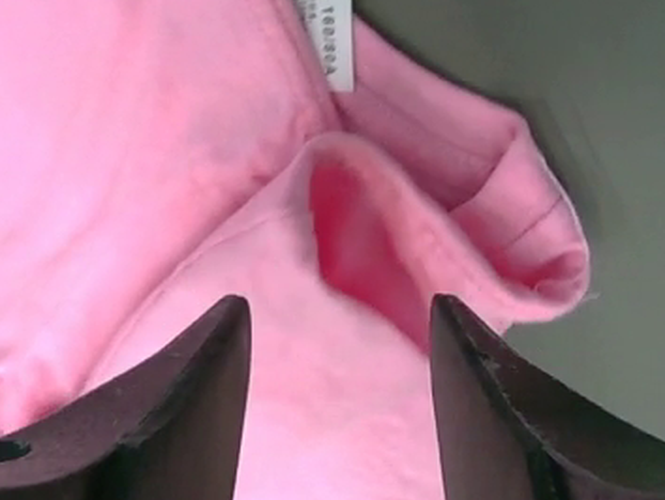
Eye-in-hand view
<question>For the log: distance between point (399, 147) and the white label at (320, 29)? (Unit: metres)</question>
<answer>I'd say 0.038 m.</answer>
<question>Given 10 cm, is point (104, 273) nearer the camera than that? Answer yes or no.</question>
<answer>No</answer>
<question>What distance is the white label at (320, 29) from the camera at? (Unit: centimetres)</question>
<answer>Estimated at 18.7 cm.</answer>
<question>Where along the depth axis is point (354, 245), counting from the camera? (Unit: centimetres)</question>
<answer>That's 20.1 cm.</answer>
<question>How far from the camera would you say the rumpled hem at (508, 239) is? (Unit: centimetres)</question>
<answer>Close to 19.2 cm.</answer>
